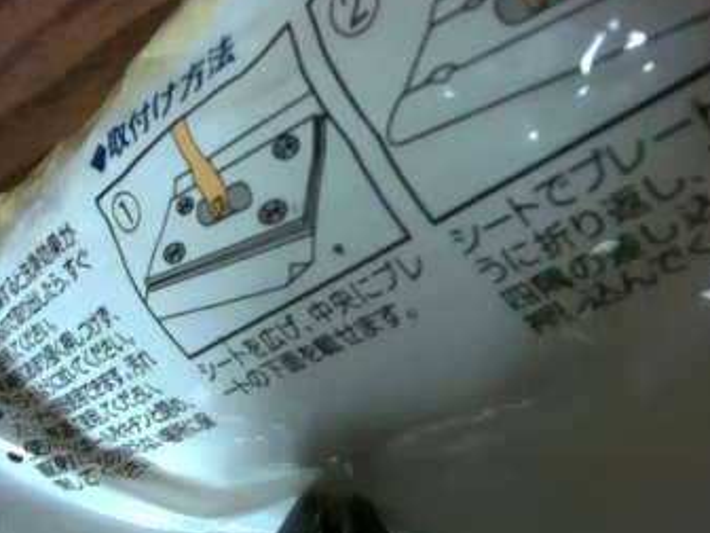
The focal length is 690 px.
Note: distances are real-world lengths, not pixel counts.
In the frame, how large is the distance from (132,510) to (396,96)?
0.279 feet

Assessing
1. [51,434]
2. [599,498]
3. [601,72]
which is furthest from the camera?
[51,434]

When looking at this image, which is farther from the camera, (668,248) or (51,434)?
(51,434)

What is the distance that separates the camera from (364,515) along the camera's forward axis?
0.277ft

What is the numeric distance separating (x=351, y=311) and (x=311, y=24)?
1.32 inches

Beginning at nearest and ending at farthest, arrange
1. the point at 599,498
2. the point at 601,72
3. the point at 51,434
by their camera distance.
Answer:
the point at 601,72 < the point at 599,498 < the point at 51,434

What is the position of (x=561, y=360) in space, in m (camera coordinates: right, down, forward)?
(0.024, 0.011, 0.082)

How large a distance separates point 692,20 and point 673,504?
0.197 ft

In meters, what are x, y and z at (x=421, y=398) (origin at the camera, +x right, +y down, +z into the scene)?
(0.008, 0.017, 0.088)

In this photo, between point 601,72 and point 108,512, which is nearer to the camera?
point 601,72

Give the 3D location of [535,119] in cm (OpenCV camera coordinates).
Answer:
(1.8, -1.5, 7.0)

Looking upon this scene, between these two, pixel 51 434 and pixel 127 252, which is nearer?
pixel 127 252

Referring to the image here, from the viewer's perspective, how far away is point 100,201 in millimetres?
94

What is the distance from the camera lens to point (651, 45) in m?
0.065

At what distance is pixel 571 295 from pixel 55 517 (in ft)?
0.323

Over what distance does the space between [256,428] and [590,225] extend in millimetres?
54

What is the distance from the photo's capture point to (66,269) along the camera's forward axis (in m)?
0.100

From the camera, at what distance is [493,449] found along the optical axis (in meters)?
0.091

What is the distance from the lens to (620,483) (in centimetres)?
9.0

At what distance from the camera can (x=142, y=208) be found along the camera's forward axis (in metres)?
0.092

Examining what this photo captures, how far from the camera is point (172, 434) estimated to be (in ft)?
0.345

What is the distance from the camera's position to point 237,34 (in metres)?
0.081
